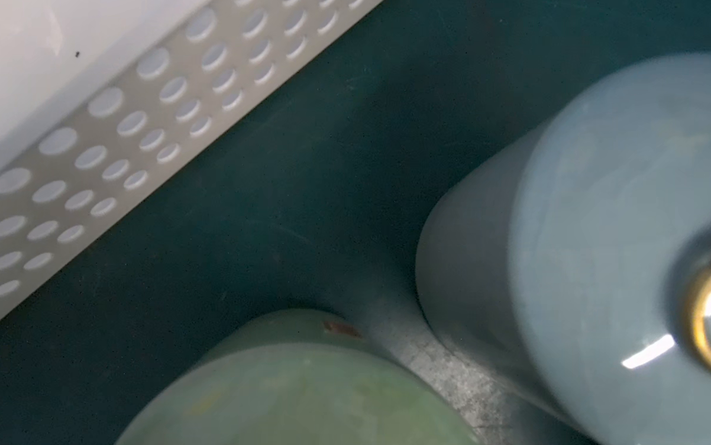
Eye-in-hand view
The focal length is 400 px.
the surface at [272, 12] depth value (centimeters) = 11
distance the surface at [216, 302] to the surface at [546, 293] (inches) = 5
